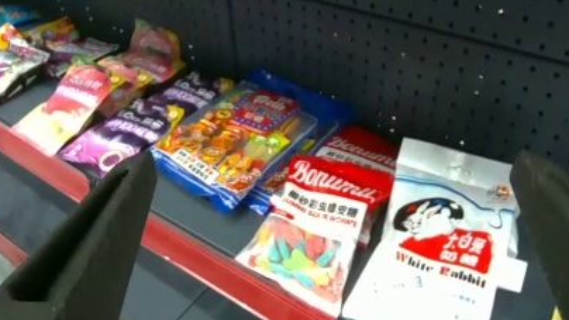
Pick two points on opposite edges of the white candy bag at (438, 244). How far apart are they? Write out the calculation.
Actual size ≈ 12.6 cm
Edges: (385, 230), (510, 264)
Size in pixels = √((510 - 385)² + (264 - 230)²) = 130 px
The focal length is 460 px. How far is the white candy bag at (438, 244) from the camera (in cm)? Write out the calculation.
Depth = focal length × actual size / size in pixels = 460 × 12.6 / 130 = 44.6 cm
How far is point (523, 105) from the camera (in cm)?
53.2
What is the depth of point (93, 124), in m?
0.683
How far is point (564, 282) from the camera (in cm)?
10.3
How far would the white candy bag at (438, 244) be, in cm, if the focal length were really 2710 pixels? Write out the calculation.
Depth = focal length × actual size / size in pixels = 2710 × 12.6 / 130 = 262.7 cm
